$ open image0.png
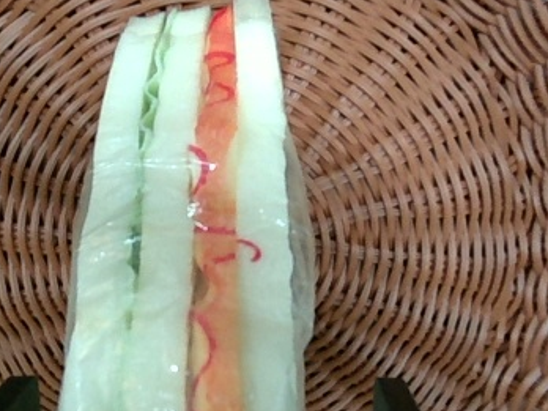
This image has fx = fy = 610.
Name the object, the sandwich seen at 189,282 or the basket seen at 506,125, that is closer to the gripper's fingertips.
sandwich
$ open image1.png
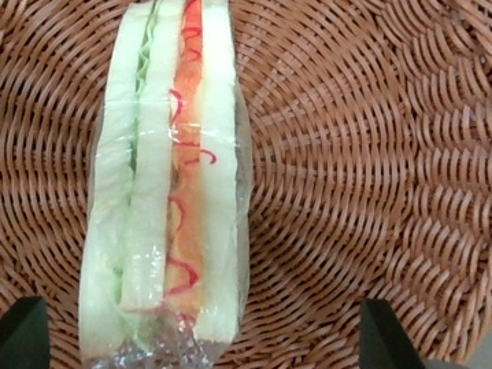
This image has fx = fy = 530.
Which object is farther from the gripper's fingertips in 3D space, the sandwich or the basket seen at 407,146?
basket
